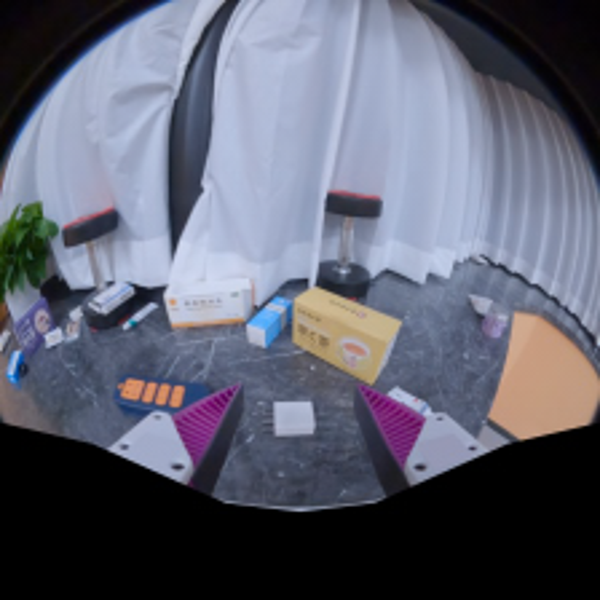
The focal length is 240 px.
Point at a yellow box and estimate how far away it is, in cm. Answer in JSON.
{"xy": [360, 341], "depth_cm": 34.0}
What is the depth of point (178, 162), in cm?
37.0
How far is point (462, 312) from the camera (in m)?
0.58
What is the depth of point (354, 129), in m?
0.49
